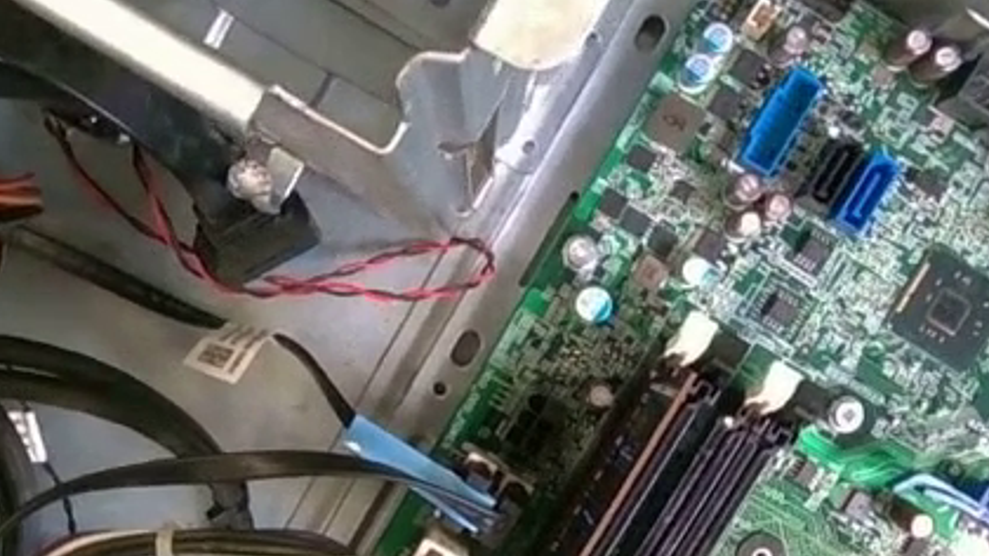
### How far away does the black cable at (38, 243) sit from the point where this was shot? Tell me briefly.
Around 8.4 inches.

